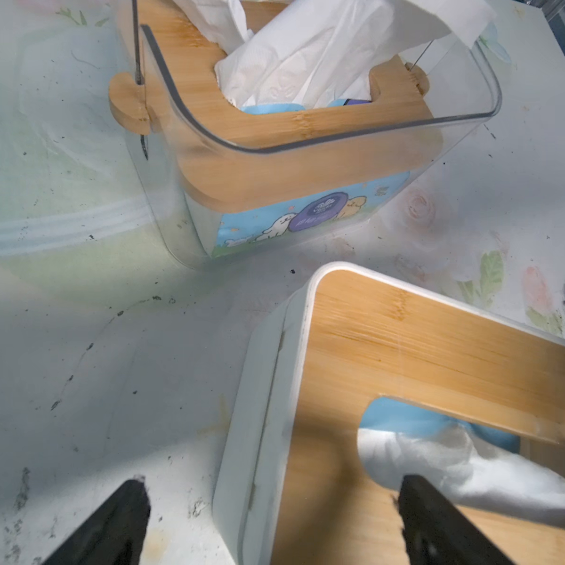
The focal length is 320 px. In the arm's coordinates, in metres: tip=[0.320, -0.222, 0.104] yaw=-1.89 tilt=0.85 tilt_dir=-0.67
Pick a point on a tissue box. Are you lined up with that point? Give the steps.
Tissue box: pixel (364, 338)
Where the gripper would land if it went straight down: (212, 450)
Gap right in the image ≈ 0.036 m
Gap up in the image ≈ 0.042 m
Image right, in the arm's axes = (cos(yaw), sin(yaw)) = (cos(-1.89), sin(-1.89)) = (-0.314, -0.949)
Image up, in the arm's axes = (-sin(yaw), cos(yaw)) = (0.949, -0.314)
Move = gap right * image right + gap up * image up = 0.036 * (-0.314, -0.949) + 0.042 * (0.949, -0.314) = (0.029, -0.047) m
Target = tip + move = (0.320, -0.222) + (0.029, -0.047) = (0.349, -0.269) m
Length of the move = sqrt(0.029^2 + (-0.047)^2) = 0.055 m
Lined up (within 0.02 m)? 0.055 >= 0.02, so no
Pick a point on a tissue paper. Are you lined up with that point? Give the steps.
Tissue paper: pixel (307, 61)
Where the gripper would land if it went straight down: (212, 450)
Gap right in the image ≈ 0.014 m
Gap up in the image ≈ 0.158 m
Image right, in the arm's axes = (cos(yaw), sin(yaw)) = (cos(-1.89), sin(-1.89)) = (-0.314, -0.949)
Image up, in the arm's axes = (-sin(yaw), cos(yaw)) = (0.949, -0.314)
Move = gap right * image right + gap up * image up = 0.014 * (-0.314, -0.949) + 0.158 * (0.949, -0.314) = (0.146, -0.063) m
Target = tip + move = (0.320, -0.222) + (0.146, -0.063) = (0.466, -0.285) m
Length of the move = sqrt(0.146^2 + (-0.063)^2) = 0.159 m
Lined up (within 0.02 m)? 0.159 >= 0.02, so no
